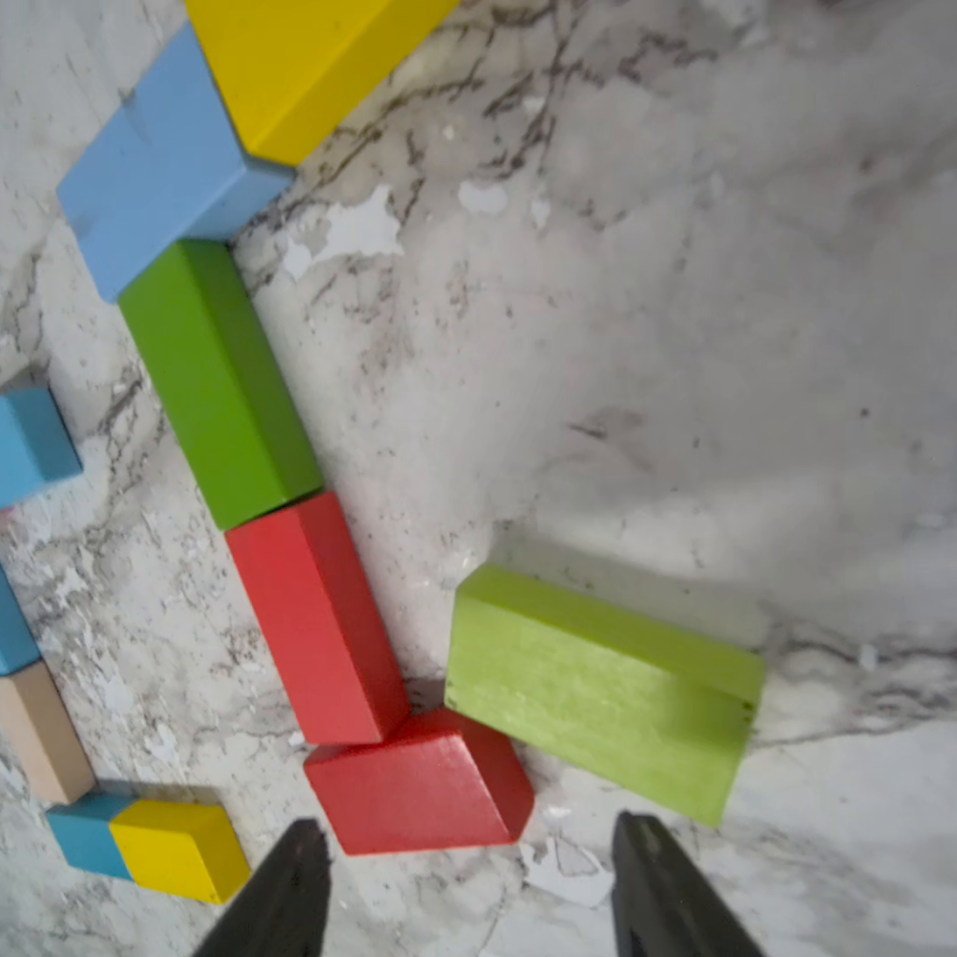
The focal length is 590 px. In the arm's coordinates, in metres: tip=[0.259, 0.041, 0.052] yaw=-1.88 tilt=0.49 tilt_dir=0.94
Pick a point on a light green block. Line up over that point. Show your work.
Light green block: pixel (599, 691)
Going straight down, the gripper lands at: (533, 730)
Offset right in the picture ≈ 0.013 m
Offset up in the picture ≈ 0.012 m
Picture right, in the arm's axes = (cos(yaw), sin(yaw)) = (cos(-1.88), sin(-1.88)) = (-0.304, -0.953)
Picture up, in the arm's axes = (-sin(yaw), cos(yaw)) = (0.953, -0.304)
Move = offset right × picture right + offset up × picture up = 0.013 × (-0.304, -0.953) + 0.012 × (0.953, -0.304) = (0.007, -0.016) m
Target = tip + move = (0.259, 0.041) + (0.007, -0.016) = (0.266, 0.025) m
Length of the move = √(0.007² + (-0.016)²) = 0.017 m
Lined up already (within 0.02 m)? 0.017 < 0.02, so yes
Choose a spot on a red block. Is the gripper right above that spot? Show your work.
Red block: pixel (319, 620)
Going straight down, the gripper lands at: (533, 730)
Offset right in the picture ≈ -0.057 m
Offset up in the picture ≈ 0.010 m
Picture right, in the arm's axes = (cos(yaw), sin(yaw)) = (cos(-1.88), sin(-1.88)) = (-0.304, -0.953)
Picture up, in the arm's axes = (-sin(yaw), cos(yaw)) = (0.953, -0.304)
Move = offset right × picture right + offset up × picture up = -0.057 × (-0.304, -0.953) + 0.010 × (0.953, -0.304) = (0.027, 0.051) m
Target = tip + move = (0.259, 0.041) + (0.027, 0.051) = (0.286, 0.092) m
Length of the move = √(0.027² + 0.051²) = 0.058 m
Lined up (within 0.02 m)? 0.058 ≥ 0.02, so no
